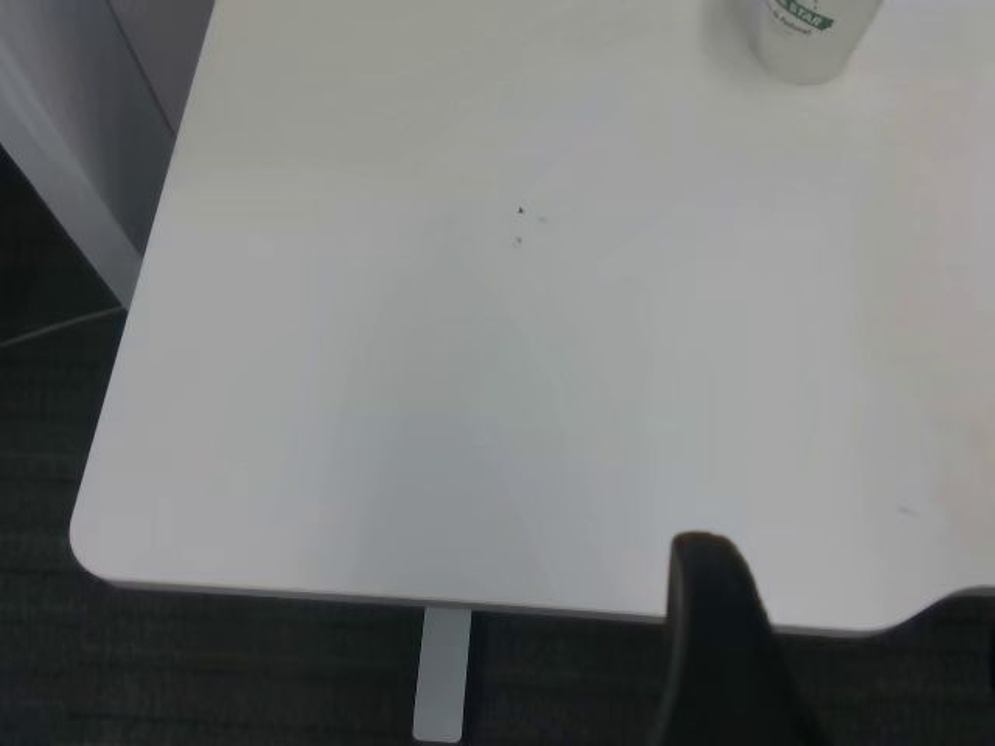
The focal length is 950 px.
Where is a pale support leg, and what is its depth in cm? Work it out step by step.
Pixel: (440, 692)
Endpoints: (419, 673), (465, 677)
Span in pixels = sqrt((465 - 419)^2 + (677 - 673)^2) = 46 px
Actual span: about 6.5 cm
Depth = focal length * actual span / span in pixels = 950 * 6.5 / 46 = 134.2 cm
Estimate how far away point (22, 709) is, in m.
1.328
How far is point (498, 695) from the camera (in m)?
1.323
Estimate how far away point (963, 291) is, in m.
0.542
